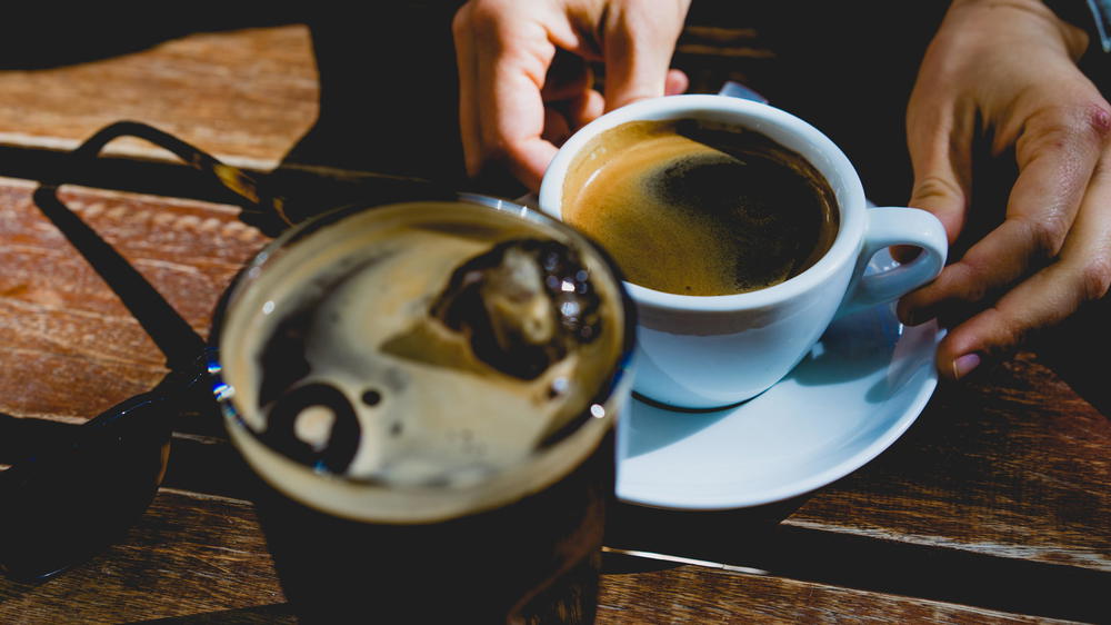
- width (the white ceramic coffee cup) (cm): 8.4
- the dark iced coffee glass width (cm): 8.3
- the white saucer at 786,422 → the dark iced coffee glass at 430,409 length (cm): 13.1
- less depth (the white saucer vs the dark iced coffee glass): dark iced coffee glass
